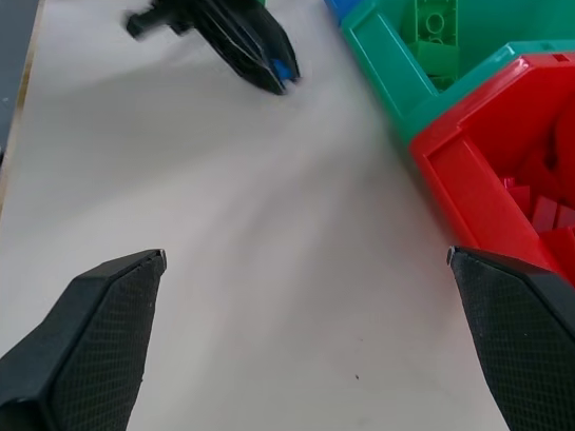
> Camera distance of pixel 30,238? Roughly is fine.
19 cm.
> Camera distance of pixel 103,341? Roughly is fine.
7 cm.
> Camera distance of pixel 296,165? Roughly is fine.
25 cm.
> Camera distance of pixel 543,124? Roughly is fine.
22 cm.
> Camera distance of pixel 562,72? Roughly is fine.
19 cm.
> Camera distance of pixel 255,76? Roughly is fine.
27 cm.
